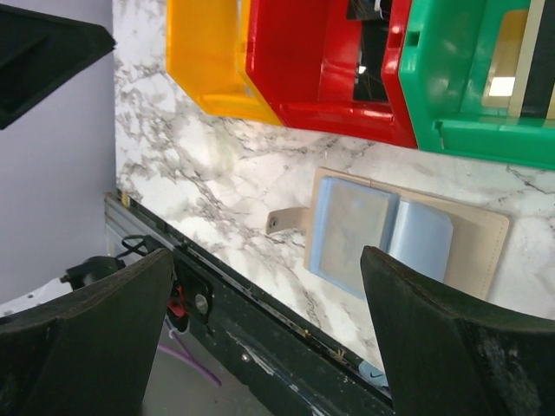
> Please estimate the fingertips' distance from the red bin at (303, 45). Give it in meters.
0.197
